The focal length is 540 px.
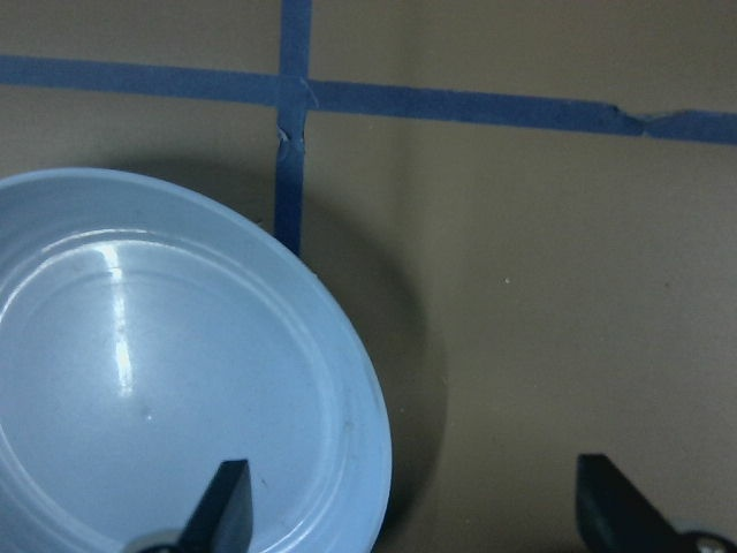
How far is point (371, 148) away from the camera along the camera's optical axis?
18.3 centimetres

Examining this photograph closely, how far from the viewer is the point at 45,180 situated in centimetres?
17.2

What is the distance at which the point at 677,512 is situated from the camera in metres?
0.206

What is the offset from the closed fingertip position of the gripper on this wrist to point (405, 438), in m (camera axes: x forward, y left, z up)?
(0.049, -0.002, -0.006)

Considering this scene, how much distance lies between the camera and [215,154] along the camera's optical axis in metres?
0.189

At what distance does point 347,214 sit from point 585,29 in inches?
3.79

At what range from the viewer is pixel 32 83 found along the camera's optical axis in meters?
0.189

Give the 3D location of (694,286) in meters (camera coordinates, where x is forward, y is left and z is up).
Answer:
(0.183, -0.111, -0.003)

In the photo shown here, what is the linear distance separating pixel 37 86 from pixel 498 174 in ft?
0.541

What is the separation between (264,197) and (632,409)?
0.155m

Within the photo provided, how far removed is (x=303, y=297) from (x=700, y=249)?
13.7cm

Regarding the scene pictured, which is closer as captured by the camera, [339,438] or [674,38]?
[674,38]

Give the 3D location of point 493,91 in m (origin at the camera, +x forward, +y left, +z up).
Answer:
(0.174, -0.040, 0.060)

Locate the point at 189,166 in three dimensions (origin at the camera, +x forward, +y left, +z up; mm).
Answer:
(191, 65, 39)

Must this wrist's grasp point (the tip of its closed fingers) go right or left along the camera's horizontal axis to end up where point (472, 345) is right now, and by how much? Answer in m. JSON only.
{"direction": "right", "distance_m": 0.026}

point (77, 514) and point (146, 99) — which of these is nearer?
point (146, 99)

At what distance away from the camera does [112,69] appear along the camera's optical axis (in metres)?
0.185

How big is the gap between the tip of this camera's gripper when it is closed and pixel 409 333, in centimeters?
5.3

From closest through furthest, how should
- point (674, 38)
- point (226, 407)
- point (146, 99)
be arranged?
point (674, 38)
point (146, 99)
point (226, 407)

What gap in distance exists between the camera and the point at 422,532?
219 mm

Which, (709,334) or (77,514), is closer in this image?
(709,334)

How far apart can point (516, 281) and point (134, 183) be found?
0.132 meters

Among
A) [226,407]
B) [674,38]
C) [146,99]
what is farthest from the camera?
[226,407]

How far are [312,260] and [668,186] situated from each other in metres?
0.123

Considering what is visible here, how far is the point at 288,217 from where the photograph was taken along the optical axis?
19.2cm

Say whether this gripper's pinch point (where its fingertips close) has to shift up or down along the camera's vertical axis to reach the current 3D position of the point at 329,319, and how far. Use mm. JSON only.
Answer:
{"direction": "up", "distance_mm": 43}

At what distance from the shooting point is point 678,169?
0.174 meters
